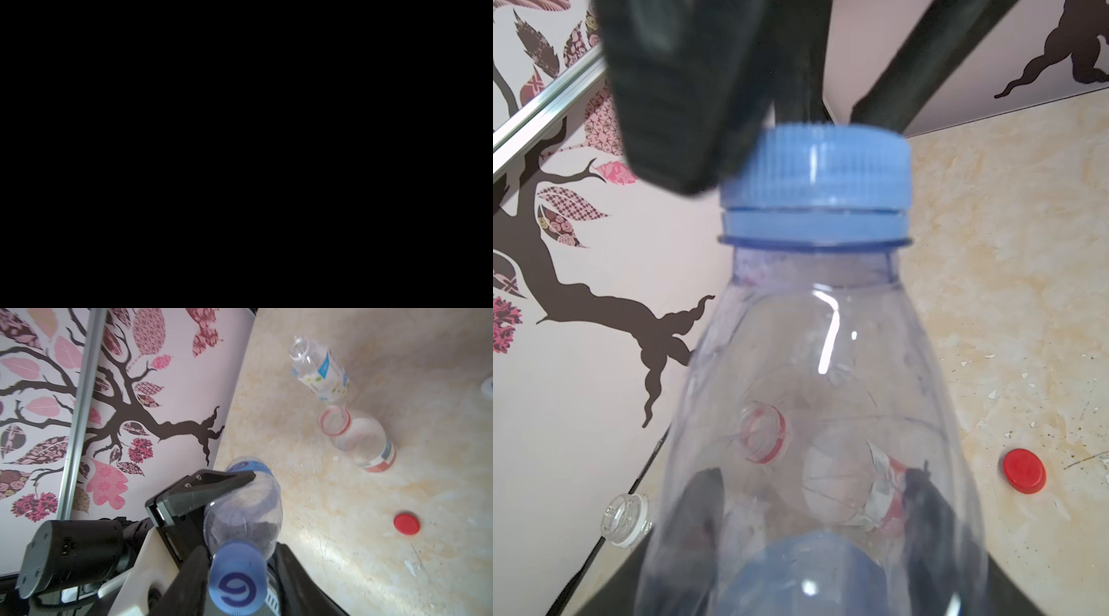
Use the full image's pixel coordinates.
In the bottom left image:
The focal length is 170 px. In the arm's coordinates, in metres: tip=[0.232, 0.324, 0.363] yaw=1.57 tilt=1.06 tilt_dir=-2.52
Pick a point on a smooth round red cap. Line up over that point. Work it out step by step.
Smooth round red cap: pixel (406, 524)
Going straight down, the gripper lands at: (241, 554)
Offset right in the image ≈ 0.048 m
Offset up in the image ≈ 0.011 m
Image right, in the arm's axes = (cos(yaw), sin(yaw)) = (cos(1.57), sin(1.57)) = (0.001, 1.000)
Image up, in the arm's axes = (-sin(yaw), cos(yaw)) = (-1.000, 0.001)
Move = offset right * image right + offset up * image up = 0.048 * (0.001, 1.000) + 0.011 * (-1.000, 0.001) = (-0.011, 0.048) m
Target = tip + move = (0.232, 0.324) + (-0.011, 0.048) = (0.221, 0.372) m
Length of the move = sqrt((-0.011)^2 + 0.048^2) = 0.049 m
Lined up already (within 0.02 m)? 0.049 >= 0.02, so no
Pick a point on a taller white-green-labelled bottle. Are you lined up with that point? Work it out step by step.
Taller white-green-labelled bottle: pixel (320, 375)
Going straight down, the gripper lands at: (241, 554)
Offset right in the image ≈ 0.003 m
Offset up in the image ≈ 0.220 m
Image right, in the arm's axes = (cos(yaw), sin(yaw)) = (cos(1.57), sin(1.57)) = (0.001, 1.000)
Image up, in the arm's axes = (-sin(yaw), cos(yaw)) = (-1.000, 0.001)
Move = offset right * image right + offset up * image up = 0.003 * (0.001, 1.000) + 0.220 * (-1.000, 0.001) = (-0.220, 0.003) m
Target = tip + move = (0.232, 0.324) + (-0.220, 0.003) = (0.012, 0.327) m
Length of the move = sqrt((-0.220)^2 + 0.003^2) = 0.220 m
Lined up (within 0.02 m)? 0.220 >= 0.02, so no
